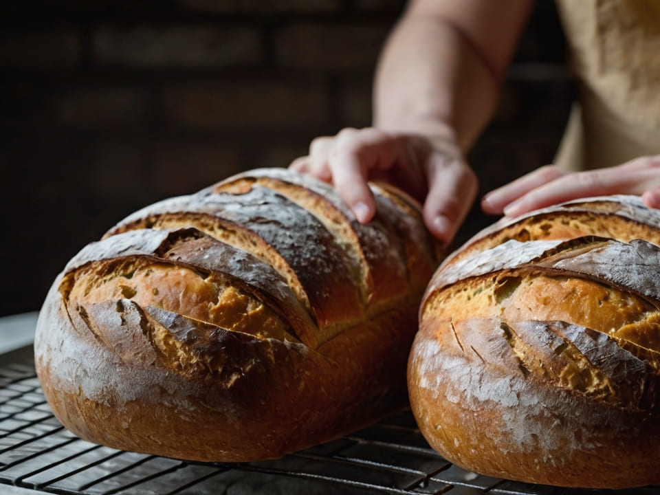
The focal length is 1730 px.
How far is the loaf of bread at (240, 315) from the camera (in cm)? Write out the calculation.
Opposite edges: (37, 318), (418, 318)
Real size ≈ 18.9 cm
Size in the image = 418 − 37 = 381 px
Depth = focal length × real size ÷ size in the image = 1730 × 18.9 ÷ 381 = 85.8 cm
